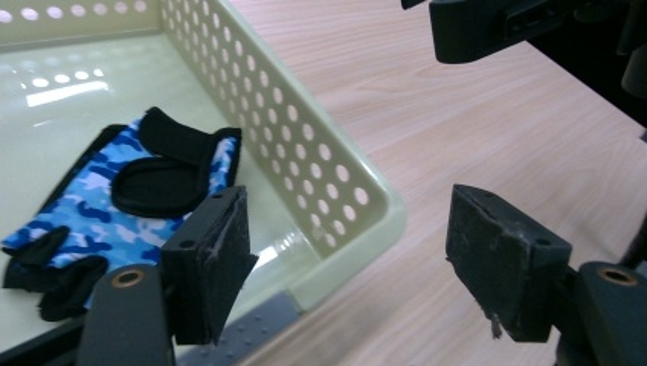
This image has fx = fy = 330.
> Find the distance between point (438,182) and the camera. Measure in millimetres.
Looks like 280 millimetres.
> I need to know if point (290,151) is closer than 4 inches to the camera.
Nope
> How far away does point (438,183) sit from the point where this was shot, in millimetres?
About 279 millimetres.
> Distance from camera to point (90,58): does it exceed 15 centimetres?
Yep
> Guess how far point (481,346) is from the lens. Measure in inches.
8.1 inches.
